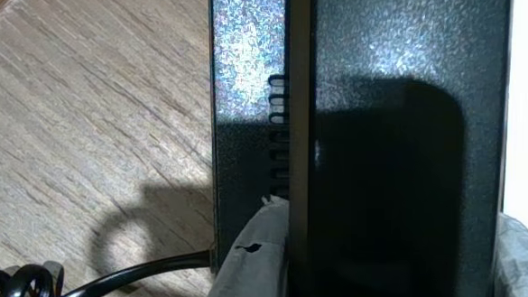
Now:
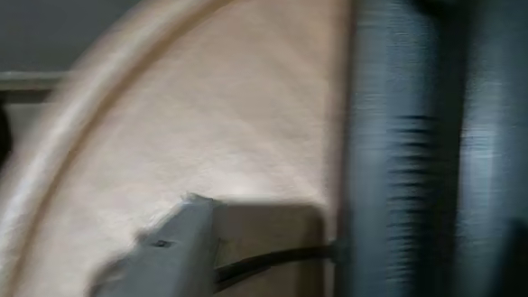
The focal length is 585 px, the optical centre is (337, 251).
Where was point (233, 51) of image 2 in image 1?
[83, 3]
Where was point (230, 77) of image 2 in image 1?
[82, 36]
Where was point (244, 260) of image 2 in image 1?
[117, 267]
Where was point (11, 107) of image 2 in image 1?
out of view
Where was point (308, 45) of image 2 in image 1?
out of view
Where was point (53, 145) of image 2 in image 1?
out of view
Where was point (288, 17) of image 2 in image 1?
out of view
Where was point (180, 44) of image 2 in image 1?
out of view
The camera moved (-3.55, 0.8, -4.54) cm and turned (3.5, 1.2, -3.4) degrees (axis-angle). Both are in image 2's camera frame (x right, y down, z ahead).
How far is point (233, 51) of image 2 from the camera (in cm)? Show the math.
In image 1: (83, 3)
Lens distortion: small
Without the rotation = (83, 3) rotated by (-3.5, -1.2, 3.4) degrees = (89, 28)
Parallax in x = 89 - 233 = -144 px
Pixels from centre = 89 - 337 = -248 px
Depth = (focal length × move right - pixels from centre × move ahead) / parallax = (585 × (-3.55) - (-248) × (-4.54)) / (-144) = (-2076.75 - 1125.92) / (-144) = -3202.67 / (-144) = 22.2 cm
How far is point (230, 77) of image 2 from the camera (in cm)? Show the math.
In image 1: (82, 36)
Lens distortion: small
Without the rotation = (82, 36) rotated by (-3.5, -1.2, 3.4) degrees = (85, 59)
Parallax in x = 85 - 230 = -145 px
Pixels from centre = 85 - 337 = -252 px
Depth = (focal length × move right - pixels from centre × move ahead) / parallax = (585 × (-3.55) - (-252) × (-4.54)) / (-145) = (-2076.75 - 1144.08) / (-145) = -3220.83 / (-145) = 22.2 cm
